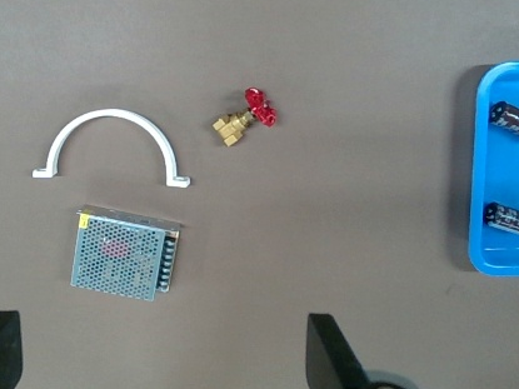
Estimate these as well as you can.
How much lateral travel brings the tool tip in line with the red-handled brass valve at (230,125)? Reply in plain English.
Approximately 54 millimetres right.
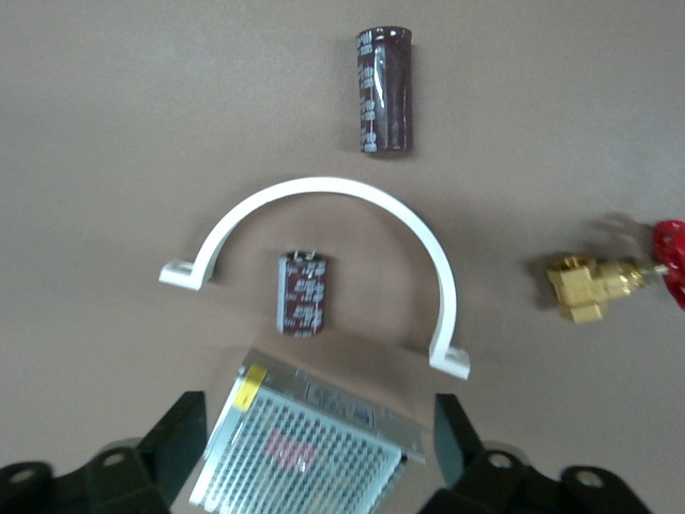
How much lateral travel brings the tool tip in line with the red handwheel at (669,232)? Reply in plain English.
Approximately 186 millimetres right.
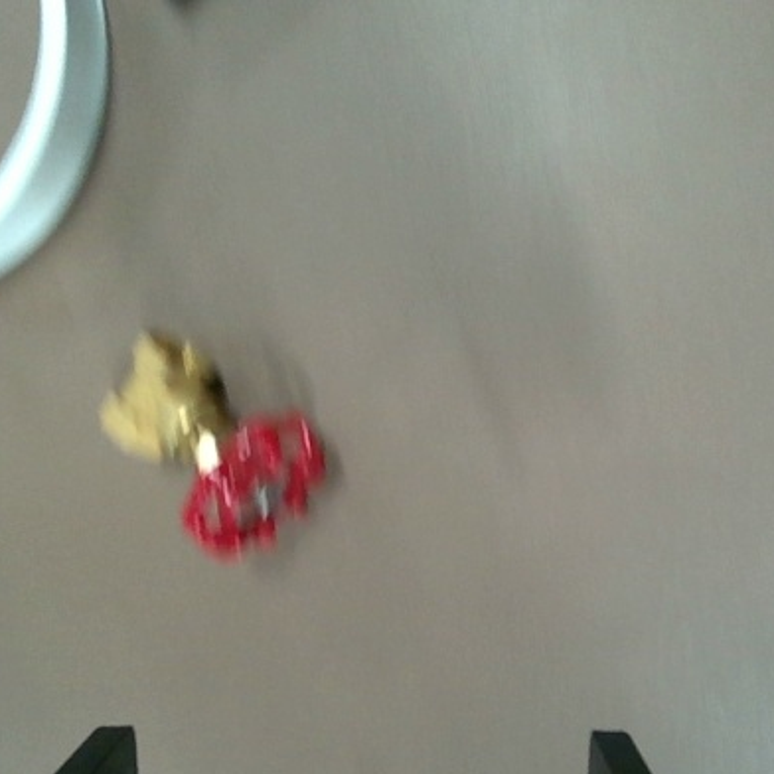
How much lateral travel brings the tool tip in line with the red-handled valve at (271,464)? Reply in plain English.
Approximately 31 millimetres left.
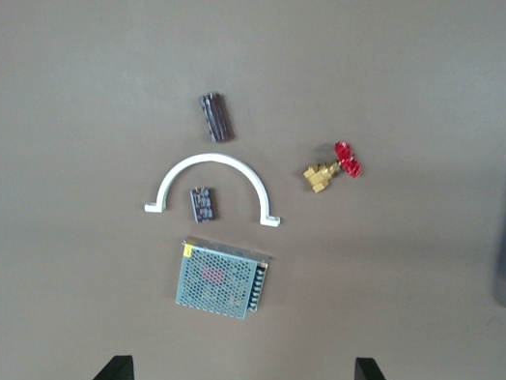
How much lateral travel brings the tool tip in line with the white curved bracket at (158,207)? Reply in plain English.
Approximately 149 millimetres left.
